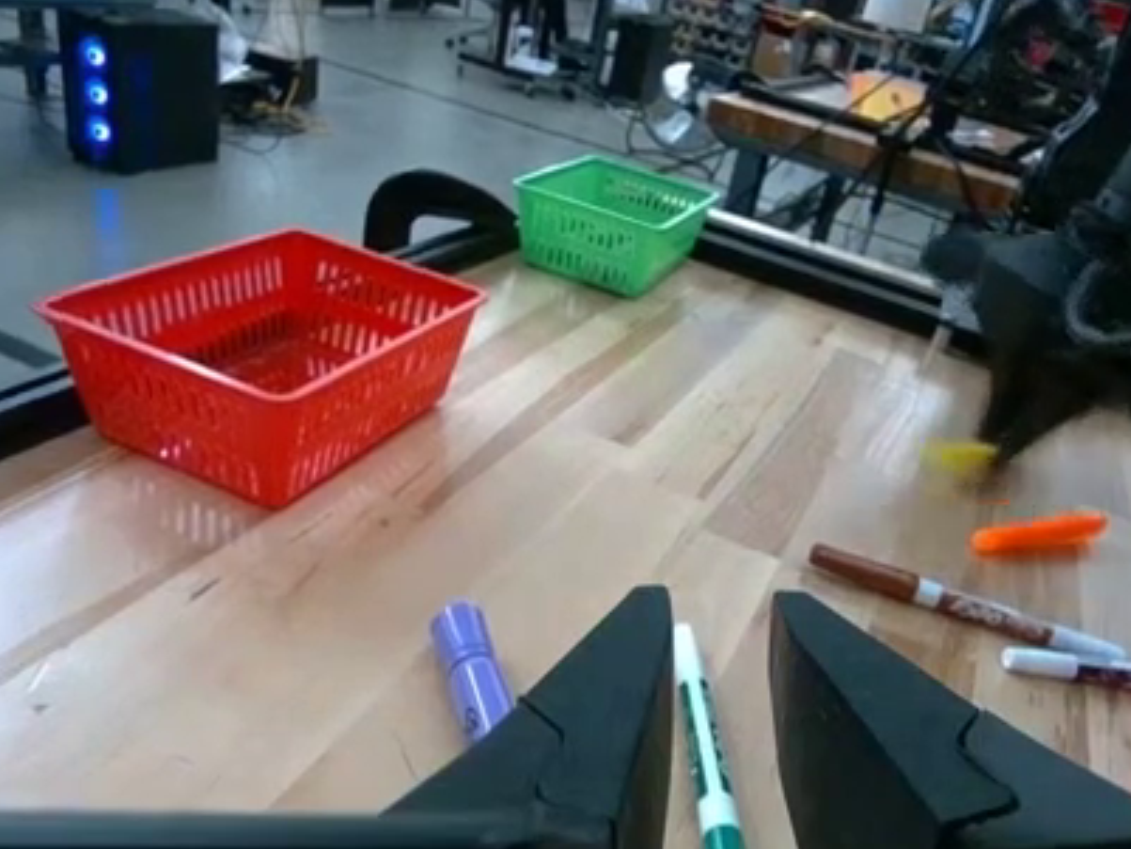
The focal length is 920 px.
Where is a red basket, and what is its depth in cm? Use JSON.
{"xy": [263, 353], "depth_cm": 44.7}
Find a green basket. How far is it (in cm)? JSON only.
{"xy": [613, 218], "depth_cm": 62.6}
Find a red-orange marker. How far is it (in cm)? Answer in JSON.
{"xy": [1073, 528], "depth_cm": 46.6}
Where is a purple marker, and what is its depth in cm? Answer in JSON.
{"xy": [458, 627], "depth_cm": 29.7}
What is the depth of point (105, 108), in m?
3.24
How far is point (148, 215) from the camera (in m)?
3.03
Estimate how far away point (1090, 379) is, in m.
0.46
